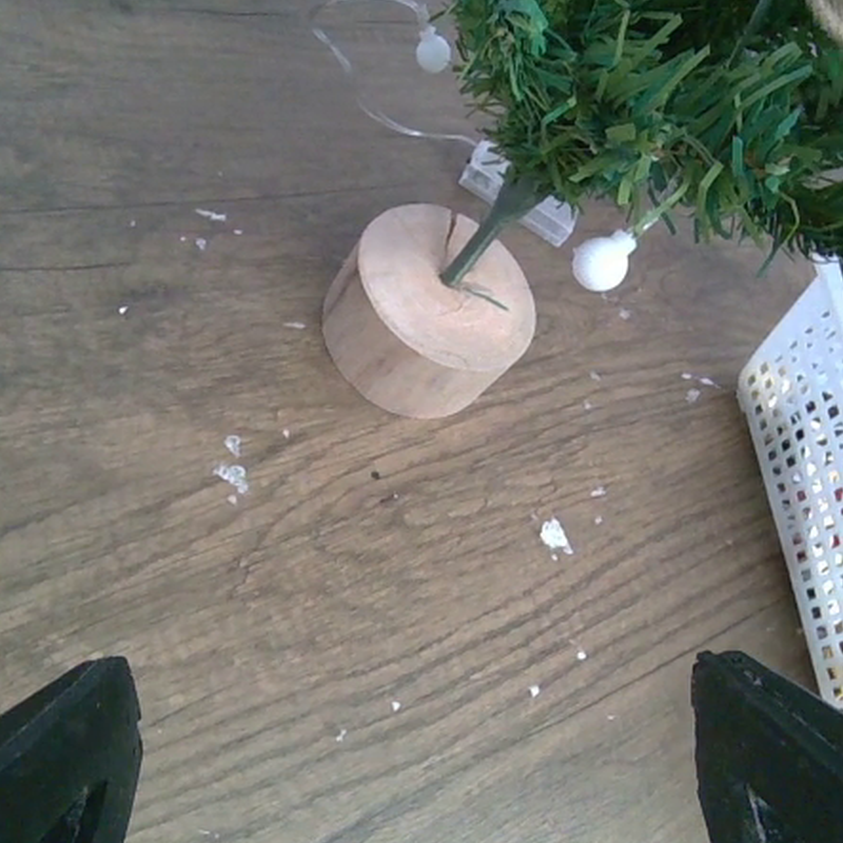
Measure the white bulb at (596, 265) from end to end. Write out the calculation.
Real size ≈ 1.5 cm
Edge pixels: (573, 272), (626, 257)
Apparent size = sqrt((626 - 573)^2 + (272 - 257)^2) = 55 px
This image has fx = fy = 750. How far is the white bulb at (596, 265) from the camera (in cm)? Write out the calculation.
Depth = focal length * real size / apparent size = 750 * 1.5 / 55 = 20.5 cm
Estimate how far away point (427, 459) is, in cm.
36.4
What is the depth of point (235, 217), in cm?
37.7
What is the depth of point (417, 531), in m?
0.343
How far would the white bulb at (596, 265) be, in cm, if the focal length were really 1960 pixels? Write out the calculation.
Depth = focal length * real size / apparent size = 1960 * 1.5 / 55 = 53.5 cm
